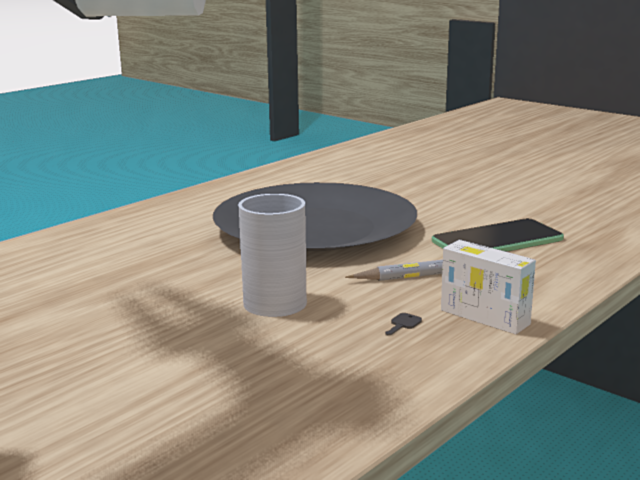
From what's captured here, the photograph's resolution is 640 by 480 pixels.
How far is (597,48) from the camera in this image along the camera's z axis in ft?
5.611

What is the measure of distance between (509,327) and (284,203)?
0.840ft

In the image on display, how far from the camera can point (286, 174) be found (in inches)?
52.58

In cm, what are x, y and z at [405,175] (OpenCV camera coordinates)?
(13.2, -10.0, 132.3)

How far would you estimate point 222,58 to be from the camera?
5130 millimetres

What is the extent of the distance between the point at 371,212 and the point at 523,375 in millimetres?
406

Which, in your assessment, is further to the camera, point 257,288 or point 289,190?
point 289,190

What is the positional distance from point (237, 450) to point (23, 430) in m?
0.173

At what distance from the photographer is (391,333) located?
0.813 m

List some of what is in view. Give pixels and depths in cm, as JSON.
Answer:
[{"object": "key", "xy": [403, 322], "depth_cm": 83.4}, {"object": "box", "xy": [488, 286], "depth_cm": 81.8}]

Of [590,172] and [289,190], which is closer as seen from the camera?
[289,190]

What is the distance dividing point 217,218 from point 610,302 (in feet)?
1.561

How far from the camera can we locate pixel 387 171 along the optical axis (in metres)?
1.345

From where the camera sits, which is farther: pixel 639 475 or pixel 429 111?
pixel 429 111

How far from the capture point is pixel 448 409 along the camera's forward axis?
691 millimetres

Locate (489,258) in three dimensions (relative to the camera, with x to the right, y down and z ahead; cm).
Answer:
(16.1, 1.8, 81.2)

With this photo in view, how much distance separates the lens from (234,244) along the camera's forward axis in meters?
1.049

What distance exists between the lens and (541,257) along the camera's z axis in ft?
3.272
